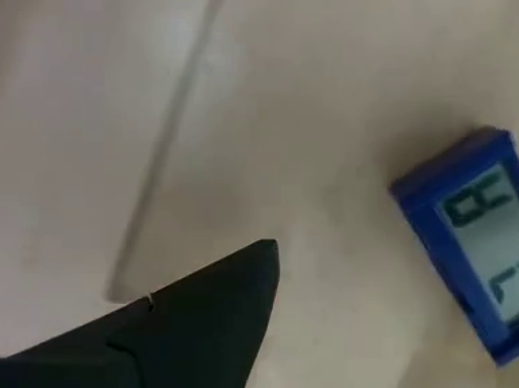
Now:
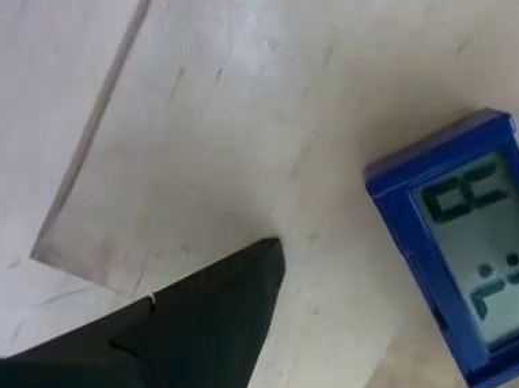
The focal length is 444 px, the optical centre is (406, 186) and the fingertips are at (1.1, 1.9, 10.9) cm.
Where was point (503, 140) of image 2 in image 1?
[506, 154]
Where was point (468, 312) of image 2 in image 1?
[488, 297]
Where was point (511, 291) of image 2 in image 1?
out of view
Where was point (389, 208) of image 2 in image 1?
[417, 219]
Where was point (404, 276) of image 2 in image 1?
[431, 273]
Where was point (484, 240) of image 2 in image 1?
[496, 236]
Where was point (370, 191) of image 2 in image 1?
[403, 207]
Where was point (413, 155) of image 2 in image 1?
[435, 173]
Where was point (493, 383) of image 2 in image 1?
[514, 353]
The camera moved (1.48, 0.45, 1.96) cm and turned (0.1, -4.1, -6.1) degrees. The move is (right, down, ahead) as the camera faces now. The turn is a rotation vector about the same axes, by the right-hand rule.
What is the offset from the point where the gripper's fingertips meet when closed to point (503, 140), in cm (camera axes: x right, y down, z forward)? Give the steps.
In image 1: (506, 154)
Lens distortion: small
Without the rotation = (506, 154) rotated by (-0.1, 4.1, 6.1) degrees = (543, 167)
Parallax in x = 543 − 503 = 40 px
Pixels from centre = 543 − 406 = 137 px
Depth = (focal length × move right − pixels from centre × move ahead) / parallax = (444 × 1.48 − 137 × 1.96) / 40 = (657.12 − 268.52) / 40 = 388.6 / 40 = 9.7 cm
Right of the camera = (x − centre x) × depth / focal length = (503 − 406) × 9.7 / 444 = 2.1 cm
Down from the camera = (y − centre y) × depth / focal length = (140 − 186) × 9.7 / 444 = -1.0 cm
Offset = (right, down, depth) − fingertips = (2.1, -1.0, 9.7) − (1.1, 1.9, 10.9) = (1.0, -2.9, -1.2) cm
Would the fingertips close on that exact spot? no
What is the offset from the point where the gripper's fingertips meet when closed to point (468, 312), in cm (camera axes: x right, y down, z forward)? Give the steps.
In image 1: (488, 297)
Lens distortion: small
Without the rotation = (488, 297) rotated by (-0.1, 4.1, 6.1) degrees = (509, 309)
Parallax in x = 509 − 468 = 41 px
Pixels from centre = 509 − 406 = 103 px
Depth = (focal length × move right − pixels from centre × move ahead) / parallax = (444 × 1.48 − 103 × 1.96) / 41 = (657.12 − 201.88) / 41 = 455.24 / 41 = 11.1 cm
Right of the camera = (x − centre x) × depth / focal length = (468 − 406) × 11.1 / 444 = 1.5 cm
Down from the camera = (y − centre y) × depth / focal length = (312 − 186) × 11.1 / 444 = 3.1 cm
Offset = (right, down, depth) − fingertips = (1.5, 3.1, 11.1) − (1.1, 1.9, 10.9) = (0.4, 1.2, 0.2) cm
Would the fingertips close on that exact spot? maybe
